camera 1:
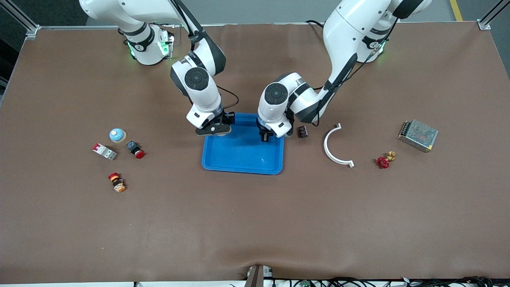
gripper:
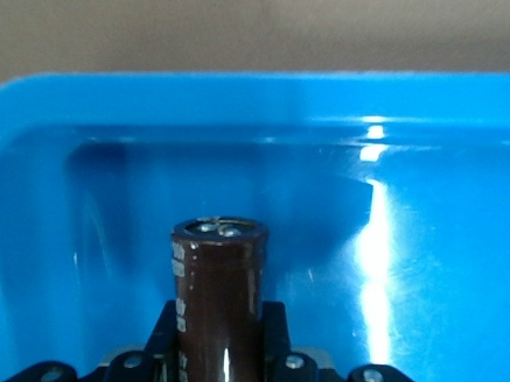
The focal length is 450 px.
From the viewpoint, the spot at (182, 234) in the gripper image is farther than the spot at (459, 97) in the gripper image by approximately 0.9 in.
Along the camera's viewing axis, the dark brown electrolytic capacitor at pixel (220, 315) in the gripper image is 5.2 in out.
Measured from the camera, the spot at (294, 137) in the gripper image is 5.9 in away.
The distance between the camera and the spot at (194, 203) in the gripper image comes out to 6.2 in.
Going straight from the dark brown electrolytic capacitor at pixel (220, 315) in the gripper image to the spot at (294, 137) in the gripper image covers 2.4 in.
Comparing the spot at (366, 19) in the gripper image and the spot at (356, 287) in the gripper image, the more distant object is the spot at (356, 287) in the gripper image.
